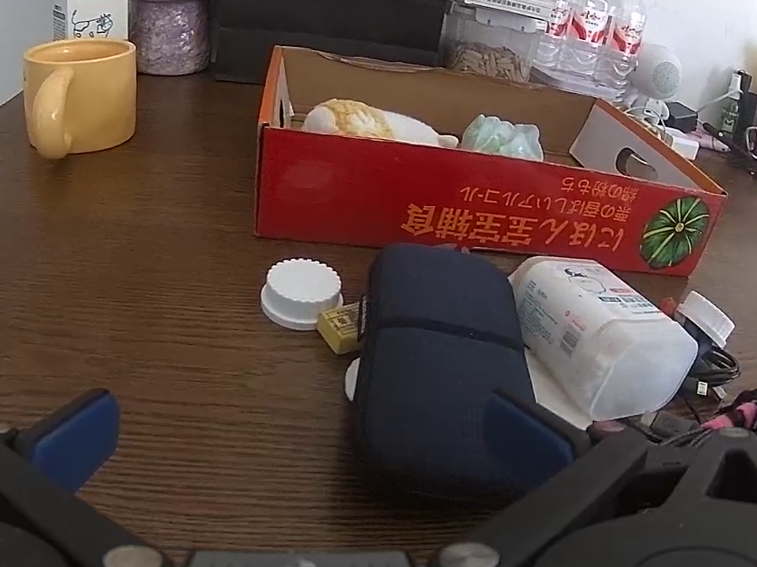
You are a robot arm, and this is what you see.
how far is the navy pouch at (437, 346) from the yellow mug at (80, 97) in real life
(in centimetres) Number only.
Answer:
33.3
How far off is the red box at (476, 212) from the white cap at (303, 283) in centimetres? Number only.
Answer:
12.2
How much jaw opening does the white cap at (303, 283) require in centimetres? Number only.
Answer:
4.1
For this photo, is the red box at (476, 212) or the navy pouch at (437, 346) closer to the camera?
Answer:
navy pouch
